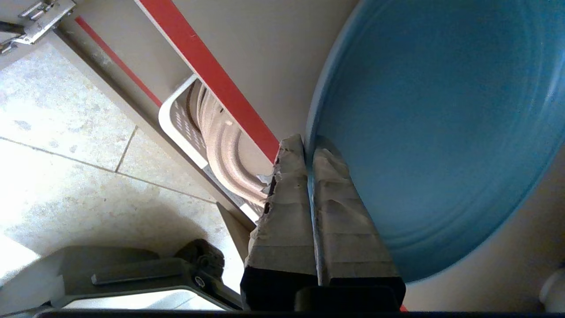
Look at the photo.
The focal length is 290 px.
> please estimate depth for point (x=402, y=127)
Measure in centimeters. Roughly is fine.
19 centimeters
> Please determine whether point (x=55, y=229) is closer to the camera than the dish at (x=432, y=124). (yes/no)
no
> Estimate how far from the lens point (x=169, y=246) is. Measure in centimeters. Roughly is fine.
67 centimeters
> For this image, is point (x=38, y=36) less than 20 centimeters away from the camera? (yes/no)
no
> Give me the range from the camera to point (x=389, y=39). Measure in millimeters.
153 millimeters
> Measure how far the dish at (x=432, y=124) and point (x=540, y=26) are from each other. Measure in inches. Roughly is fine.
3 inches
